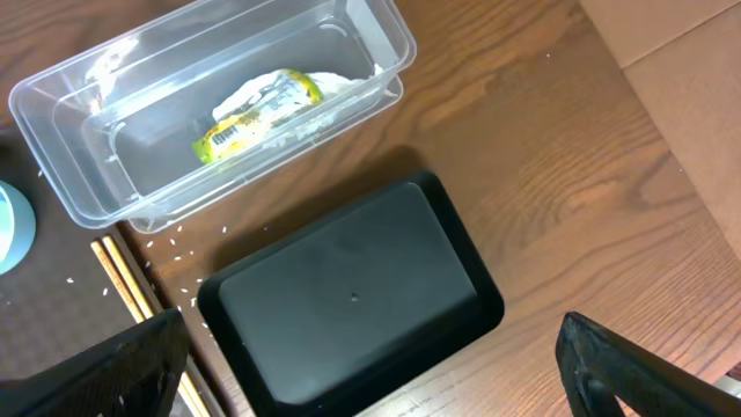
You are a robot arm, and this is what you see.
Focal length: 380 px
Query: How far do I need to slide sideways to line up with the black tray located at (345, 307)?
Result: That's 2.5 cm to the left.
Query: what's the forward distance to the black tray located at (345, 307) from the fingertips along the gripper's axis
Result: Approximately 25.2 cm.
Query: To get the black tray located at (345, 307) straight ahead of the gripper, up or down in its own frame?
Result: It's down in the gripper's frame.
